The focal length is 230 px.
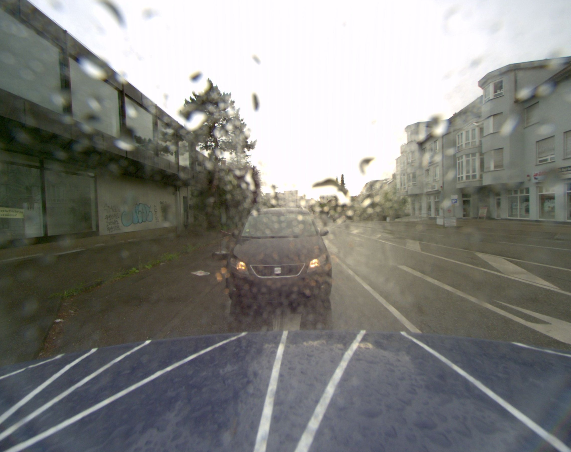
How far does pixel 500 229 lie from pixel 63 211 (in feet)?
80.1

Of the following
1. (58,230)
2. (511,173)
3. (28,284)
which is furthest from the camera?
(511,173)

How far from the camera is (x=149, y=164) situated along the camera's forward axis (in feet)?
38.2

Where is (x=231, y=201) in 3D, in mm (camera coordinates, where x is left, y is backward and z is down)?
(5617, -23642, -2555)

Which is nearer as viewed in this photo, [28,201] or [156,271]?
[156,271]

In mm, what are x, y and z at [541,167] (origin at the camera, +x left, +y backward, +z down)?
(-18121, -15938, -4120)

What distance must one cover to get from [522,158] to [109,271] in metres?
26.3

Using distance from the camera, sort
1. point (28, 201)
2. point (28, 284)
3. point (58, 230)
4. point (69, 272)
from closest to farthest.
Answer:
point (28, 284) → point (69, 272) → point (28, 201) → point (58, 230)

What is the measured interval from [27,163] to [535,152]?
28379 mm

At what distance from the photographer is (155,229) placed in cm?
1432

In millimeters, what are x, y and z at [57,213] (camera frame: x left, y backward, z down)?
(9878, -9953, -574)

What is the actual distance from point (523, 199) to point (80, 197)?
32.6m

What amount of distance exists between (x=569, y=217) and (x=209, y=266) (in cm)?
2218

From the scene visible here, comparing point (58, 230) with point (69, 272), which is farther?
point (58, 230)

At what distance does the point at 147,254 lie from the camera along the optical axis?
357 inches

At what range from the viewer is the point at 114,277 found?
5847mm

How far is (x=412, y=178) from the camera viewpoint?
97.0 feet

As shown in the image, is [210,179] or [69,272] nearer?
[69,272]

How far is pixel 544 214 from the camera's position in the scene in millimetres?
16486

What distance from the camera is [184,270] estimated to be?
699cm

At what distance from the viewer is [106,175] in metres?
10.5

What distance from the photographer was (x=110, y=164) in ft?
30.6

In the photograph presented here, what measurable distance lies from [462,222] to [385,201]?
19418 mm
